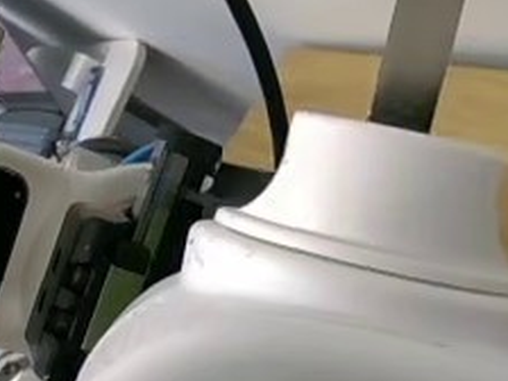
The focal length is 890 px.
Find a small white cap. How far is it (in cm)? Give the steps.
Position in the image: (366, 193)
Edge pixels: (369, 269), (399, 130)
Apparent span = √((399 - 369)² + (269 - 130)²) = 142 px
True span ≈ 1.3 cm
Depth = focal length · true span / apparent span = 890 · 1.3 / 142 = 8.1 cm
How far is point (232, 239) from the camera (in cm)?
8.4
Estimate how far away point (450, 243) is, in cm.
8.1
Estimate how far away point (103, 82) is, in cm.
105.6
